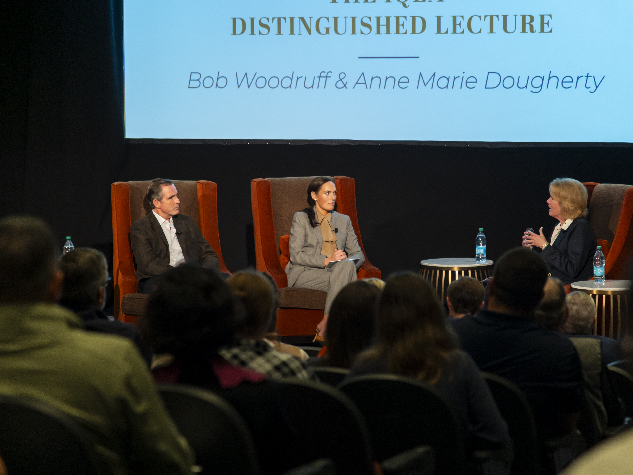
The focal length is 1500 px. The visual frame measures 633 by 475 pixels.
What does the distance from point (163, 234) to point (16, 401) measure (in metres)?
7.39

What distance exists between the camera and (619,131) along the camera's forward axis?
36.1 feet

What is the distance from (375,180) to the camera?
1171 cm

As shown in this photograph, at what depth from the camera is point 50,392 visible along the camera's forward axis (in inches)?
93.2

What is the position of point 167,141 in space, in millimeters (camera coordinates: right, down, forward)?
(-1157, -745, 11653)

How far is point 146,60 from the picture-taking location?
1147cm

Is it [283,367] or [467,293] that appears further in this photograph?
[467,293]

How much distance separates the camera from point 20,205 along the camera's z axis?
1145 cm

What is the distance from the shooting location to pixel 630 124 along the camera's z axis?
10993 mm

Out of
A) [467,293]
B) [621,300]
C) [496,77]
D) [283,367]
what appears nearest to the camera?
[283,367]

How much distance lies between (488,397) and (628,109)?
778cm

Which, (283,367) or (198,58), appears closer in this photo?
(283,367)

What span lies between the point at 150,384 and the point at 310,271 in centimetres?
739

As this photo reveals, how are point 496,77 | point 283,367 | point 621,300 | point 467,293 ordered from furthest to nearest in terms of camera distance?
point 496,77 → point 621,300 → point 467,293 → point 283,367

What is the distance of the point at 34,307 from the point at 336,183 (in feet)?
27.7

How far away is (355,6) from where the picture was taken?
36.5ft

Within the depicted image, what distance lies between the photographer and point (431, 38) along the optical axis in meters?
11.1

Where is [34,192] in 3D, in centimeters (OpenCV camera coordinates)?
(-215, -34, 1141)

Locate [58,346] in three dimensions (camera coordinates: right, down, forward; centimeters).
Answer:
(-41, 17, 237)

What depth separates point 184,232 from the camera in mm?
9806

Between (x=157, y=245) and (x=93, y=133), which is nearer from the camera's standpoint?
(x=157, y=245)

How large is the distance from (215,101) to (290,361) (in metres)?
8.20

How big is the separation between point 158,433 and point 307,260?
293 inches
